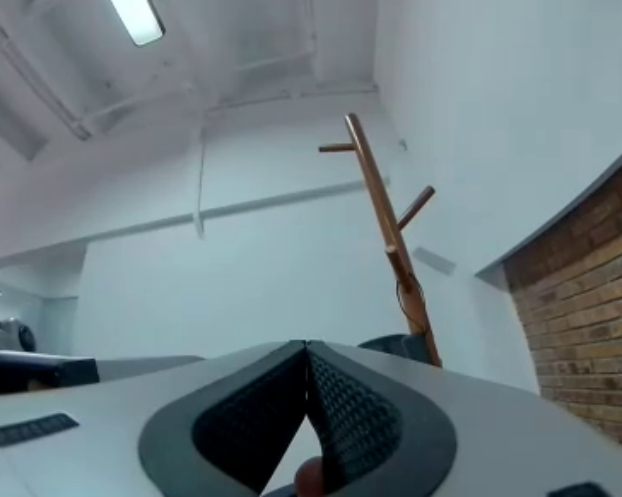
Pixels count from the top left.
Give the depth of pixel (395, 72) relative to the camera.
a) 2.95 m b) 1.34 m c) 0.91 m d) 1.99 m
b) 1.34 m
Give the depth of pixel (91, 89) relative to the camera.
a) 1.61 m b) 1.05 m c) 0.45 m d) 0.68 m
a) 1.61 m
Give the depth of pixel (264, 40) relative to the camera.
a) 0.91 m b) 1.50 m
b) 1.50 m
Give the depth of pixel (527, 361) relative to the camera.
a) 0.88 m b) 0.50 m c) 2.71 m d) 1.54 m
a) 0.88 m
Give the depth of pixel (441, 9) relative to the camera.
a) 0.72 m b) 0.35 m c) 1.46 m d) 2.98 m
a) 0.72 m
